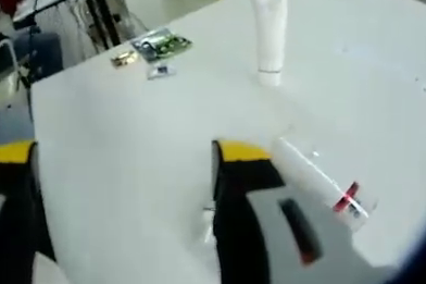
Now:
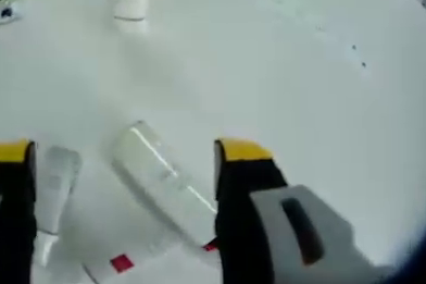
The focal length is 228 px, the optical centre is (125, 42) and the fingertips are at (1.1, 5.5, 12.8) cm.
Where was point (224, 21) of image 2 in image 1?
[331, 72]
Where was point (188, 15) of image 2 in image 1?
[306, 71]
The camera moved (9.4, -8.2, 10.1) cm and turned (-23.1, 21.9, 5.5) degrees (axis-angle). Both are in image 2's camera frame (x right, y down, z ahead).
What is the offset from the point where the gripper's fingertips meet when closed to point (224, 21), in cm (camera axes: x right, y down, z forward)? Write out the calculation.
Match in image 1: (331, 72)
Lens distortion: too large to triangulate
Depth by eye: about 27.9 cm
Right of the camera: about 13.0 cm
Down from the camera: about -2.7 cm
From the fingertips = (right, down, depth) - fingertips = (13.0, -2.7, 27.9) - (1.1, 5.5, 12.8) = (11.9, -8.2, 15.1) cm
Between the fingers? no
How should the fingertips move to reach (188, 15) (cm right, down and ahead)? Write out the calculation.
Match in image 1: (306, 71)
Lens distortion: too large to triangulate
Depth by eye: about 29.2 cm
Right of the camera: about 8.3 cm
Down from the camera: about -3.5 cm
From the fingertips = (right, down, depth) - fingertips = (8.3, -3.5, 29.2) - (1.1, 5.5, 12.8) = (7.2, -9.0, 16.4) cm
Between the fingers? no
